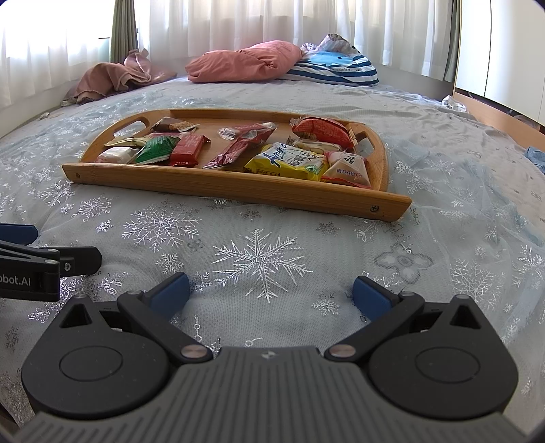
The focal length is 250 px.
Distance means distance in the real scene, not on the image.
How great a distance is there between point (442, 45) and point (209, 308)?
1941 mm

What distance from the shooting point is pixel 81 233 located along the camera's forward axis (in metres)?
0.170

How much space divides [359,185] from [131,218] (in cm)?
19.5

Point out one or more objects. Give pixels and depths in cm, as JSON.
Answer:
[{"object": "wooden tray", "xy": [238, 191], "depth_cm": 21.0}, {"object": "yellow packet", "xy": [290, 163], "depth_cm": 23.1}, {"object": "pink pillow", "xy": [249, 61], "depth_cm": 94.4}, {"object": "green packet", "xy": [154, 149], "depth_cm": 23.8}, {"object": "snowflake-patterned bedspread", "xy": [459, 238], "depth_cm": 17.5}, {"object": "blue striped cushion", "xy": [337, 67], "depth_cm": 107.7}]

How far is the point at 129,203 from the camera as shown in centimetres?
20.9

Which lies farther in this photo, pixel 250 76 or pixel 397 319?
pixel 250 76

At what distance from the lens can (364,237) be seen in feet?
0.601

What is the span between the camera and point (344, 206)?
0.657 feet

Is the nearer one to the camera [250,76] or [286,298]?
[286,298]

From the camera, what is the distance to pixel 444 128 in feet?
1.777

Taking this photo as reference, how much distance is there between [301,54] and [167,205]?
4.341 feet

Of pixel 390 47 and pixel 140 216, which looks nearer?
pixel 140 216

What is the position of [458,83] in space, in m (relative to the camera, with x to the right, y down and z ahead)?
(1.153, -0.817, 1.070)

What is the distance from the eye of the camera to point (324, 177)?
21.5cm

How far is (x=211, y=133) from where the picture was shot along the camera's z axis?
347mm

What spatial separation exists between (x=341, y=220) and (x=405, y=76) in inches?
65.43

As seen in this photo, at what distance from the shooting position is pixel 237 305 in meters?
0.131

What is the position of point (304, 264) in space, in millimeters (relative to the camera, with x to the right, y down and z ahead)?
(22, 30, 159)
